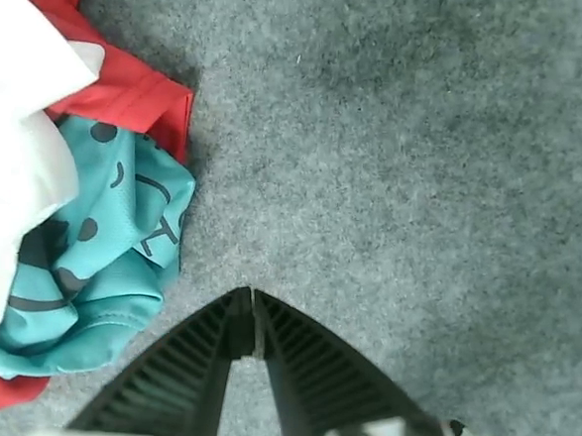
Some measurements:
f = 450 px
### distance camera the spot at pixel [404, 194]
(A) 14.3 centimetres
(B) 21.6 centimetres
B

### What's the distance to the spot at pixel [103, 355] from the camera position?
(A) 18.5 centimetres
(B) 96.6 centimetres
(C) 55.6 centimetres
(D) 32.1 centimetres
A

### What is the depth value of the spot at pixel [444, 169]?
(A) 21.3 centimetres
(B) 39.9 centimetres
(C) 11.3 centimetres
A

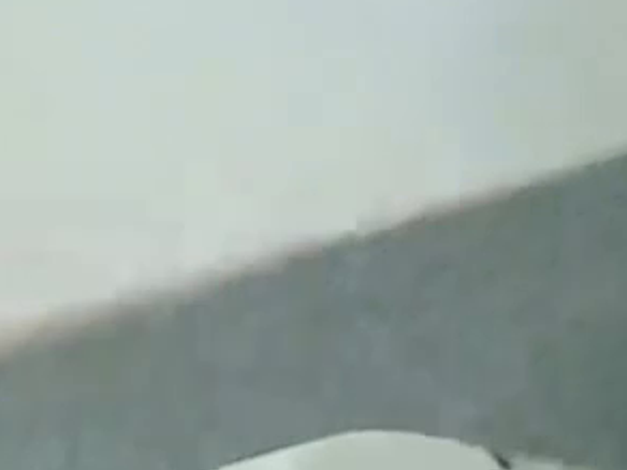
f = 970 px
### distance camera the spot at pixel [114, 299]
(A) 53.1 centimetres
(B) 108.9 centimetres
A

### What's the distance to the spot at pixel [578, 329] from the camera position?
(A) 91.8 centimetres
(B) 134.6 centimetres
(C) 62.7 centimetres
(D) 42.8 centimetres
D

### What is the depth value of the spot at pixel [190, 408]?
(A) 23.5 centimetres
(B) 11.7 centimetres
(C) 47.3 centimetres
C

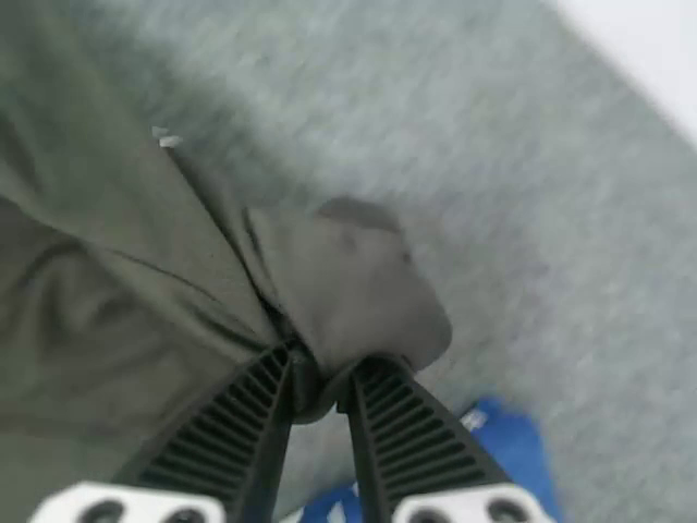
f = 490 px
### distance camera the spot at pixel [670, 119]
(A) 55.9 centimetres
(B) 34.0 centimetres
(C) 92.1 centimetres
B

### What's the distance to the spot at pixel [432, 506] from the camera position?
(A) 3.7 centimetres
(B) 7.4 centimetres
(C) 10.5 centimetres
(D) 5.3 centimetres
B

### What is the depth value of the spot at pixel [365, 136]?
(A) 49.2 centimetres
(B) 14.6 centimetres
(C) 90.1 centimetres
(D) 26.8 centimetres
D

